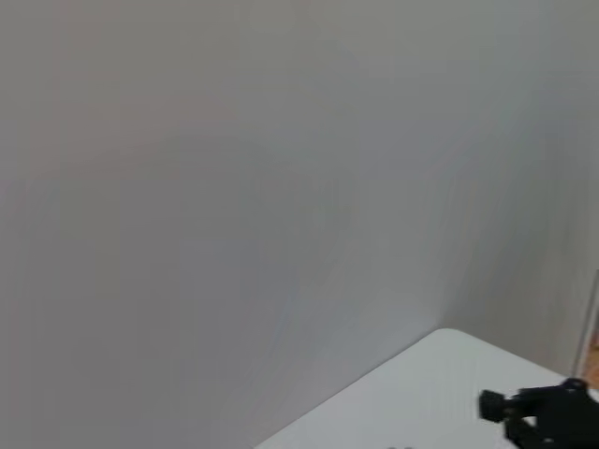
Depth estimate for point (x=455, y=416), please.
62.9 cm
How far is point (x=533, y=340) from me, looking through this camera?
109.3 cm
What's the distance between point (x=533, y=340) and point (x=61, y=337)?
94.5 cm
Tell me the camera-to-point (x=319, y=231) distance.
55.4 cm
